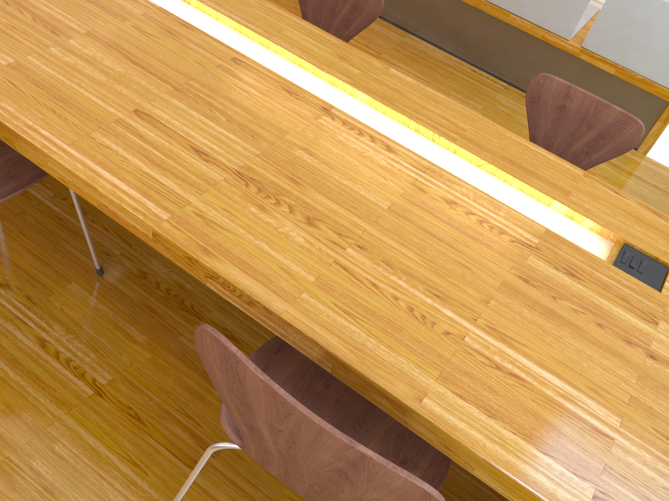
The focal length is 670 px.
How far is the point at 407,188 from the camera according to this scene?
1276mm

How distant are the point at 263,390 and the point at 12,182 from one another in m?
0.84

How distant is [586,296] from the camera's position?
1183 mm

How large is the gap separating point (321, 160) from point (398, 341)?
42cm

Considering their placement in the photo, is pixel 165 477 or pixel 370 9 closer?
pixel 165 477

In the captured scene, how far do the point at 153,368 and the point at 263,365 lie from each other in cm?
50

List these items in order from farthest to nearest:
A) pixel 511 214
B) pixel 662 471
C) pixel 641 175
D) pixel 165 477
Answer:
pixel 641 175 > pixel 165 477 > pixel 511 214 > pixel 662 471

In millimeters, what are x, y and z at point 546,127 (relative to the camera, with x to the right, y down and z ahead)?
(710, -413, 2268)

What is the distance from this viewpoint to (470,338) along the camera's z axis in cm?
106

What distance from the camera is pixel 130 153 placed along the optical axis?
3.86ft

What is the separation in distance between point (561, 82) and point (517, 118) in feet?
3.69

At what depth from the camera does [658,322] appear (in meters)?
1.18

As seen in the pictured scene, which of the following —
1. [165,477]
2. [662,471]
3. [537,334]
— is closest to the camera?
[662,471]

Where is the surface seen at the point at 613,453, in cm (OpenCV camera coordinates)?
(40, 29, 97)

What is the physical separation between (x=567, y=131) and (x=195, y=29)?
4.34 feet

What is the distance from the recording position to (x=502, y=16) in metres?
3.32

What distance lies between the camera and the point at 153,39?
143 centimetres

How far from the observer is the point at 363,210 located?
121 centimetres

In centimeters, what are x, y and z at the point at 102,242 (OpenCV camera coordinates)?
(-63, -2, 180)

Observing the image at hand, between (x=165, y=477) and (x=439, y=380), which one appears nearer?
(x=439, y=380)

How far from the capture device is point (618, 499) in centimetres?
93

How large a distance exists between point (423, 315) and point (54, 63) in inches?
34.1

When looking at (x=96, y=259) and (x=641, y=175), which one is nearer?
(x=96, y=259)
